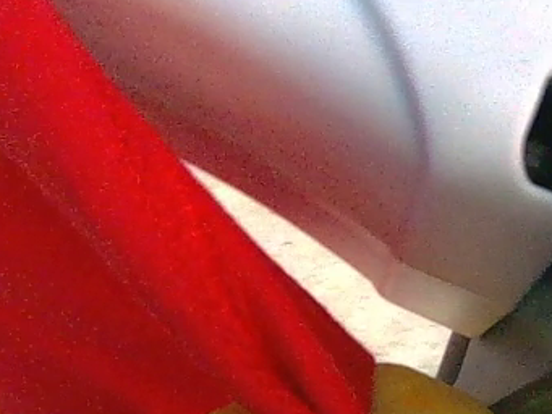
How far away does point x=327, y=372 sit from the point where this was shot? I'd estimate 7.0 centimetres.
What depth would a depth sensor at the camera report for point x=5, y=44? Maybe 6.9 centimetres.
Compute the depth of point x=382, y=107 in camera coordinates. Its depth is about 6.4 centimetres.
